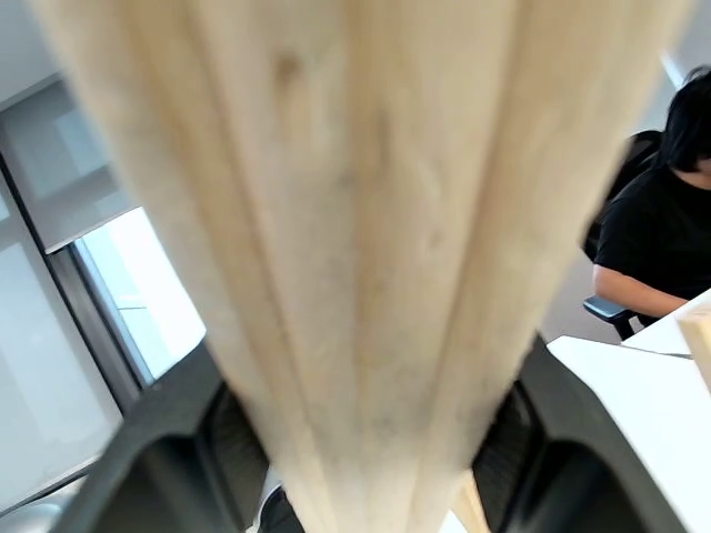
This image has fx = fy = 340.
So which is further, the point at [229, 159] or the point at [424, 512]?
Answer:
From the camera's viewpoint, the farther of the point at [229, 159] and the point at [424, 512] is the point at [424, 512].
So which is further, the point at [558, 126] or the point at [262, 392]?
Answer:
From the camera's viewpoint, the farther of the point at [558, 126] and the point at [262, 392] is the point at [262, 392].
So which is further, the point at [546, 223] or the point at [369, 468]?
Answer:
From the camera's viewpoint, the farther of the point at [546, 223] and the point at [369, 468] is the point at [369, 468].
